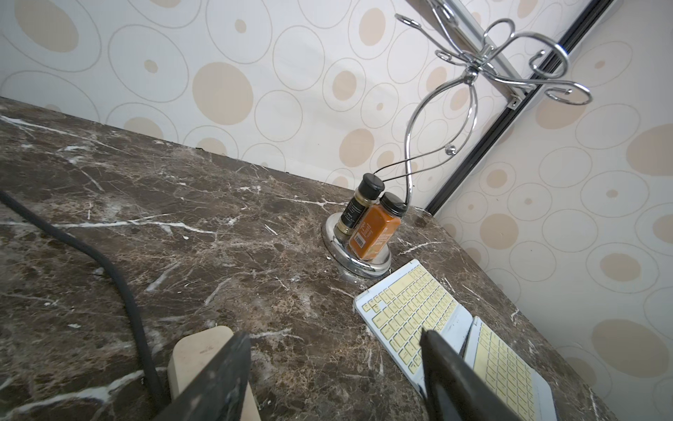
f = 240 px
In standard image pixel coordinates, would the check x(the orange spice jar) < x(the beige power strip) pass?
Answer: no
To make the beige power strip as far from the camera as the orange spice jar, which way would the beige power strip need to move, toward the camera or away from the camera?
Answer: away from the camera
Starting your eye at the beige power strip in the image and moving it to the orange spice jar, does your gaze move right or left?
Answer: right
